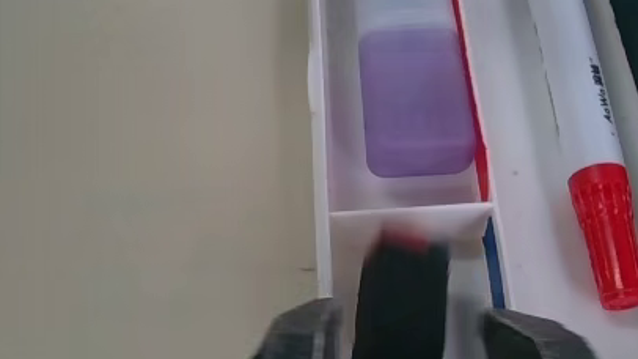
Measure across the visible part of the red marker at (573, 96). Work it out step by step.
Physical span ≈ 1.2 cm
Endpoints: (552, 102), (606, 89)
Span in pixels = √((606 − 552)² + (102 − 89)²) = 56 px
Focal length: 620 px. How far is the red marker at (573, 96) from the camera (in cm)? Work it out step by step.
Depth = focal length × physical span ÷ span in pixels = 620 × 1.2 ÷ 56 = 13.3 cm
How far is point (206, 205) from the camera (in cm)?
14.6
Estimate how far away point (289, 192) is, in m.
0.15
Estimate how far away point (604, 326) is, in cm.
13.1
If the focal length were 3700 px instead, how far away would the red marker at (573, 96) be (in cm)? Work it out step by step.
Depth = focal length × physical span ÷ span in pixels = 3700 × 1.2 ÷ 56 = 79.3 cm
